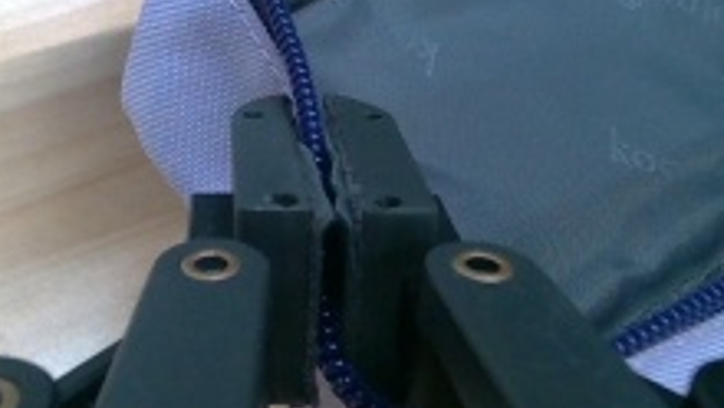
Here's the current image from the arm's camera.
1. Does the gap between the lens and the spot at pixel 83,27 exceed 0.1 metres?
Yes.
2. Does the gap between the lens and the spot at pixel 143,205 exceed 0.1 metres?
Yes.
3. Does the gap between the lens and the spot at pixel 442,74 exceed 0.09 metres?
Yes.
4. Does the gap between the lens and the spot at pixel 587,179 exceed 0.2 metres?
No.
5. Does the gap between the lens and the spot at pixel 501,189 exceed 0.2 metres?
No.
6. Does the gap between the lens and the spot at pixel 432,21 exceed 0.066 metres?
Yes.
